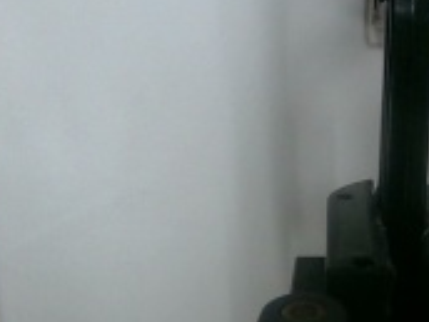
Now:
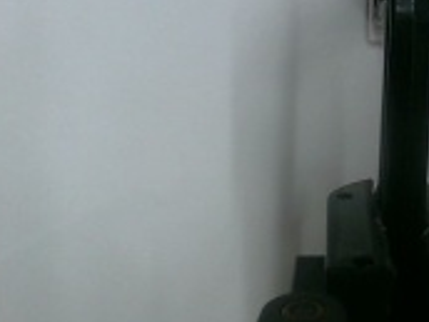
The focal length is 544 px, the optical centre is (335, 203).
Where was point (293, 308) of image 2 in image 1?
on the gripper
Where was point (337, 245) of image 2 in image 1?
on the gripper
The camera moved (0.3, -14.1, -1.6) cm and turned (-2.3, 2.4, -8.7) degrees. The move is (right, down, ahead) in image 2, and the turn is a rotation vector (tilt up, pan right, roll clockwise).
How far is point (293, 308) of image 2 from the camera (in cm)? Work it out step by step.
Match in image 1: it moves with the camera, so can't triangulate
Depth by eye ≈ 7.6 cm
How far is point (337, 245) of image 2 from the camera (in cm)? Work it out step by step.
Match in image 1: it moves with the camera, so can't triangulate
Depth by eye ≈ 8.6 cm
